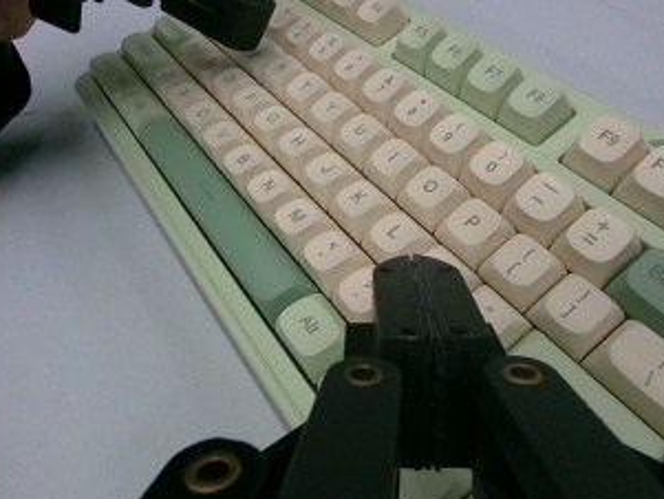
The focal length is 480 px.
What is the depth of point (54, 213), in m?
0.23
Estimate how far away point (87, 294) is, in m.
0.20
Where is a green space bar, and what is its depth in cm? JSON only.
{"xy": [268, 272], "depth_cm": 15.1}
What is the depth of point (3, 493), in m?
0.16
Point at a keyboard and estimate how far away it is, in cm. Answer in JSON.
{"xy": [345, 149], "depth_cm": 17.3}
